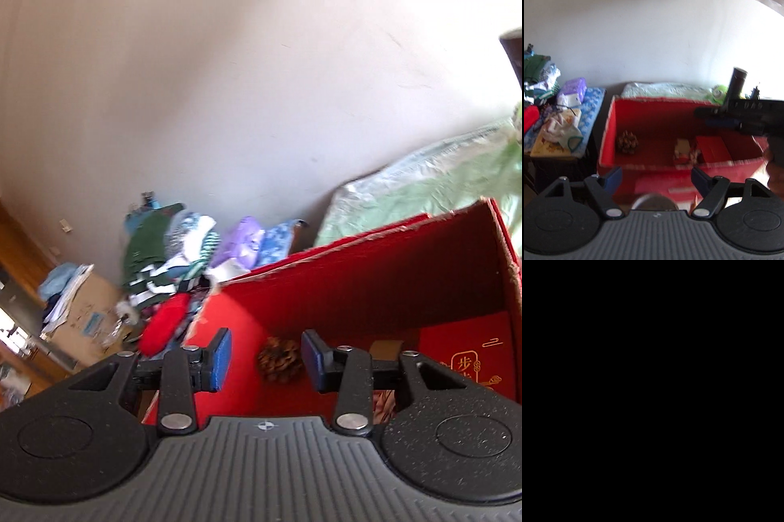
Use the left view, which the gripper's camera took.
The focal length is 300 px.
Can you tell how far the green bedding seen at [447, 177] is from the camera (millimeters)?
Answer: roughly 409 mm
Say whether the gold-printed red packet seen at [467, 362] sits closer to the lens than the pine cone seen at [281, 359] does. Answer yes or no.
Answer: yes
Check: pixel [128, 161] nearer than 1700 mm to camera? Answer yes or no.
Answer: yes
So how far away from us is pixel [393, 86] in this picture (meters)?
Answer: roughly 0.459 m
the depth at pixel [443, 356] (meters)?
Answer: roughly 0.195 m
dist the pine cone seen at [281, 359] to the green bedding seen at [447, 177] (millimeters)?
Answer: roughly 386 mm
